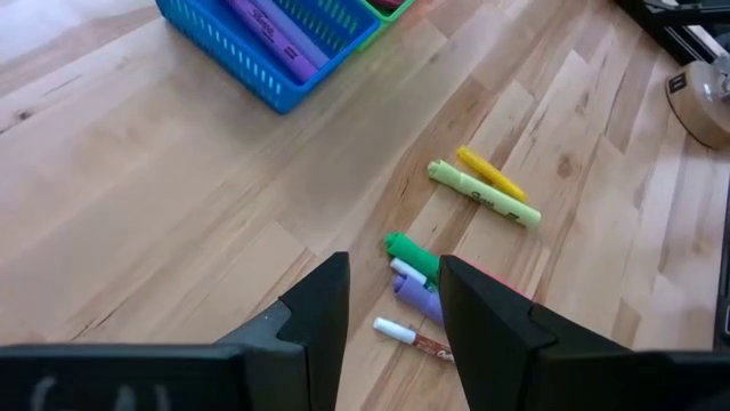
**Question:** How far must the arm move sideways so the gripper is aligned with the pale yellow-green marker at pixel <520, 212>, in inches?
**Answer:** That's 5.3 in right.

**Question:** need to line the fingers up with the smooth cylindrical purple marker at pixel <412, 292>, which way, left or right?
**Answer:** For the smooth cylindrical purple marker at pixel <412, 292>, it's right.

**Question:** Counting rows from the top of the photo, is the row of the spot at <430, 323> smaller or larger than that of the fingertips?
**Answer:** The row number is larger for the spot at <430, 323>.

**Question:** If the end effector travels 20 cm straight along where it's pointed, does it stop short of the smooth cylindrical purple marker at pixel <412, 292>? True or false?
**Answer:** false

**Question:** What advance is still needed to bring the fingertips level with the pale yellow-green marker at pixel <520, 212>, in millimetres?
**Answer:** About 232 mm along the axis.

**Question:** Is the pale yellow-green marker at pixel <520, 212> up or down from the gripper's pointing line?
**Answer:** To aim directly at the pale yellow-green marker at pixel <520, 212>, the end effector must shift, in its own frame, down.

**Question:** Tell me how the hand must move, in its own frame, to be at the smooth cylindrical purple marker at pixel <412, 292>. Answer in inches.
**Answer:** In the gripper frame, the offset from the fingertips to the smooth cylindrical purple marker at pixel <412, 292> is 0.9 in right, 4.0 in down and 5.8 in forward.

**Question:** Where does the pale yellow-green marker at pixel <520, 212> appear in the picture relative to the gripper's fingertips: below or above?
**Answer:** In the picture, the pale yellow-green marker at pixel <520, 212> is above the gripper's fingertips.

